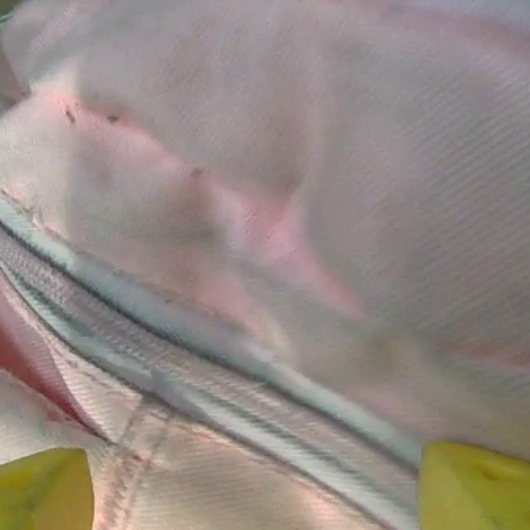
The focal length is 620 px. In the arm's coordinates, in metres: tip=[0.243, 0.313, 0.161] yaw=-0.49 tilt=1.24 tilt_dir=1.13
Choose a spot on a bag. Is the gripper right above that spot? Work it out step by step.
Bag: pixel (349, 170)
Going straight down, the gripper lands at: (255, 487)
Gap right in the image ≈ 0.019 m
Gap up in the image ≈ 0.026 m
Image right, in the arm's axes = (cos(yaw), sin(yaw)) = (cos(-0.49), sin(-0.49)) = (0.882, -0.471)
Image up, in the arm's axes = (-sin(yaw), cos(yaw)) = (0.471, 0.882)
Move = gap right * image right + gap up * image up = 0.019 * (0.882, -0.471) + 0.026 * (0.471, 0.882) = (0.029, 0.014) m
New position = tip + move = (0.243, 0.313) + (0.029, 0.014) = (0.272, 0.327) m
Length of the move = sqrt(0.029^2 + 0.014^2) = 0.032 m
Lined up (within 0.02 m)? 0.032 >= 0.02, so no
